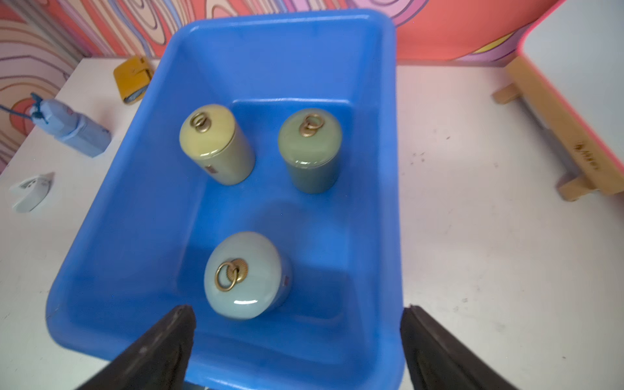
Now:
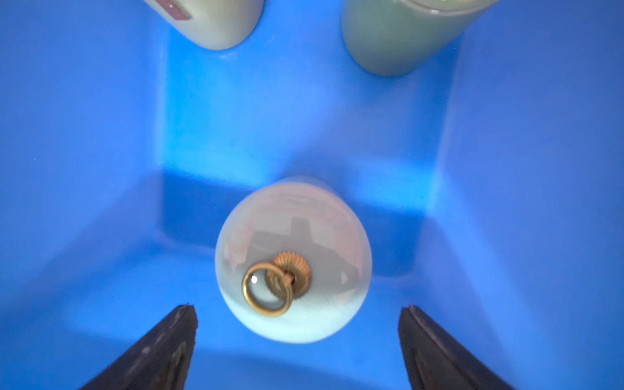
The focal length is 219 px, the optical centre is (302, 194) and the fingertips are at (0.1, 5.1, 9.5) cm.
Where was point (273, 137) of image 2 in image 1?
[251, 225]
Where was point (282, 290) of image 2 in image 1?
[232, 277]
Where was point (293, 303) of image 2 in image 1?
[237, 286]
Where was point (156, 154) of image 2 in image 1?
[183, 235]
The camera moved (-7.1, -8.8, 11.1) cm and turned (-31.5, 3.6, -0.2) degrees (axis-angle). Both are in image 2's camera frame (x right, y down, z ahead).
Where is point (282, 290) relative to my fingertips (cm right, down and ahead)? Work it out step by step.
Match in image 1: (232, 277)
Lens distortion: small
Corrected for the turn = (232, 277) rotated by (31.5, -3.6, 0.2) degrees = (220, 153)
Disparity in y = 153 - 290 = -137 px
Pixels from centre = 153 - 194 = -41 px
Depth = (focal length * move down - pixels from centre * move ahead) / disparity = (219 * (-8.8) - (-41) * 11.1) / (-137) = (-1927.2 - (-455.1)) / (-137) = -1472.1 / (-137) = 10.7 cm
Right of the camera: about -0.9 cm
Down from the camera: about 4.4 cm
Offset = (right, down, depth) - fingertips = (-0.9, 4.4, 10.7) - (0.1, 5.1, 9.5) = (-1.0, -0.7, 1.2) cm
Between the fingers? maybe
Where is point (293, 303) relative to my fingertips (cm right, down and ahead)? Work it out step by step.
Match in image 1: (237, 286)
Lens distortion: small
Corrected for the turn = (237, 286) rotated by (31.5, -3.6, 0.2) degrees = (226, 161)
Disparity in y = 161 - 303 = -142 px
Pixels from centre = 161 - 194 = -33 px
Depth = (focal length * move down - pixels from centre * move ahead) / disparity = (219 * (-8.8) - (-33) * 11.1) / (-142) = (-1927.2 - (-366.3)) / (-142) = -1560.9 / (-142) = 11.0 cm
Right of the camera: about -0.4 cm
Down from the camera: about 5.1 cm
Offset = (right, down, depth) - fingertips = (-0.4, 5.1, 11.0) - (0.1, 5.1, 9.5) = (-0.5, 0.0, 1.5) cm
Between the fingers? maybe
